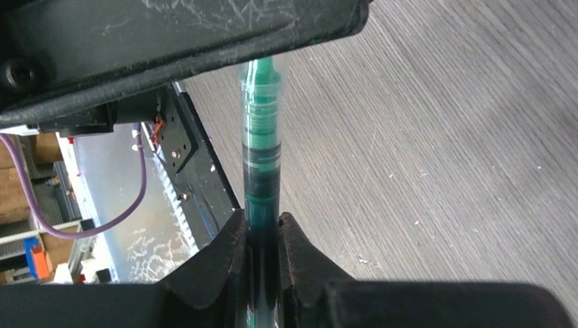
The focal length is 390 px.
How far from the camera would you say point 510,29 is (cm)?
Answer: 20.0 centimeters
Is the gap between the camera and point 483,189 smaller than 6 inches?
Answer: No
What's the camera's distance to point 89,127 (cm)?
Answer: 41.8 centimeters
